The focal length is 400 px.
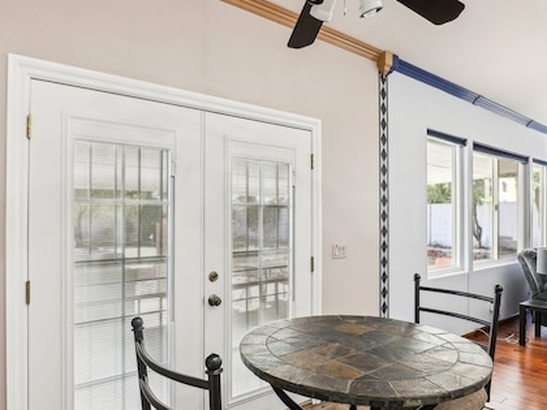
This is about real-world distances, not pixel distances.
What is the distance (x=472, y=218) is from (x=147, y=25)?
4.03 metres

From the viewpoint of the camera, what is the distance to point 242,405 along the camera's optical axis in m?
2.48

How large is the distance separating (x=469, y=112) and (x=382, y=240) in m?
2.17

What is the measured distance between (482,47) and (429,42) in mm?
554

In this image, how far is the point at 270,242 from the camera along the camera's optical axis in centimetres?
266

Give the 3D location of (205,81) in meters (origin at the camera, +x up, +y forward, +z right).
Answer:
(0.72, 2.40, -0.41)

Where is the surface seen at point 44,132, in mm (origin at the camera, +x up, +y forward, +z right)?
(333, 1846, -1054)

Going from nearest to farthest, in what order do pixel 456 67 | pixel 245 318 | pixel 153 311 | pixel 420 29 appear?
1. pixel 153 311
2. pixel 245 318
3. pixel 420 29
4. pixel 456 67

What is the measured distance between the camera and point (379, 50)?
341cm

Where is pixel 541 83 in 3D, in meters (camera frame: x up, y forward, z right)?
(1.32, 4.59, 2.94)

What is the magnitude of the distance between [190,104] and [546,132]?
620cm

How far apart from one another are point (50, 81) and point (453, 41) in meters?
3.05

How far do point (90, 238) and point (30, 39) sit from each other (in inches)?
37.1

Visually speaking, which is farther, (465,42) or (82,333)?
(465,42)

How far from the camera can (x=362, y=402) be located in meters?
1.15

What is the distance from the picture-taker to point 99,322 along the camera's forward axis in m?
1.96

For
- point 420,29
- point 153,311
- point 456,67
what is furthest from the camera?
point 456,67

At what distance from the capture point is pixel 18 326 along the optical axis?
1727mm

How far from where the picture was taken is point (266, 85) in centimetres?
270

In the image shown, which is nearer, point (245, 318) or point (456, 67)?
point (245, 318)

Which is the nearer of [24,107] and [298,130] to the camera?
[24,107]

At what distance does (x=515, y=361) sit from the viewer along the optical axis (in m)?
3.84

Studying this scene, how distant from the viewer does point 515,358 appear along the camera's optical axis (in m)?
3.91
